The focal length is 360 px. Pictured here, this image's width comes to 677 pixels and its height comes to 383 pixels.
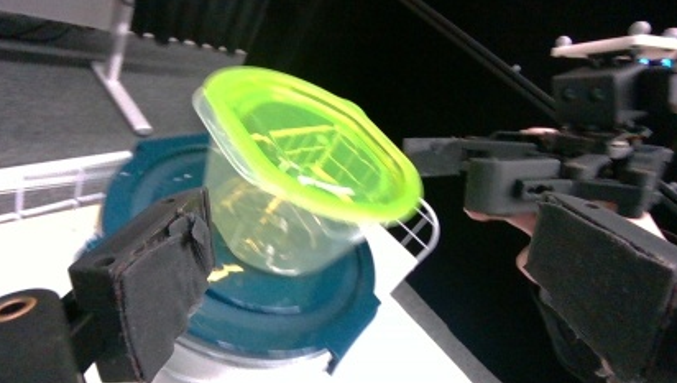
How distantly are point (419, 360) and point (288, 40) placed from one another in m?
1.374

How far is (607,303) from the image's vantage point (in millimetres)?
69

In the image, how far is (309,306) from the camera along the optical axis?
0.570ft

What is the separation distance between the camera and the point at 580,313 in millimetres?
76

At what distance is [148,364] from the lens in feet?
0.207

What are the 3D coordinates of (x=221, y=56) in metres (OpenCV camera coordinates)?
(-0.820, -0.940, 2.490)

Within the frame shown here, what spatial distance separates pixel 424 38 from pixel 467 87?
21.5 cm

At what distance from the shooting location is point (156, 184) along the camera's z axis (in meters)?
0.178

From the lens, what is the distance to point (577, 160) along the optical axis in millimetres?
166

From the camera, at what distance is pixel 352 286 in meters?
0.199

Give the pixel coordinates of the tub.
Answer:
[304, 184]

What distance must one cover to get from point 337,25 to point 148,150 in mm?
1301

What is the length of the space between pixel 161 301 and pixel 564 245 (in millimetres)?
88

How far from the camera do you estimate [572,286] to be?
0.079 meters

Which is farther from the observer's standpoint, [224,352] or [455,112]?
[455,112]

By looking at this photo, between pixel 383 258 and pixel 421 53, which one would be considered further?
pixel 421 53

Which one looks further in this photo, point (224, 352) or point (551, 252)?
point (224, 352)

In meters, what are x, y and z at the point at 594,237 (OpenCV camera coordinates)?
(0.053, 0.010, 0.073)
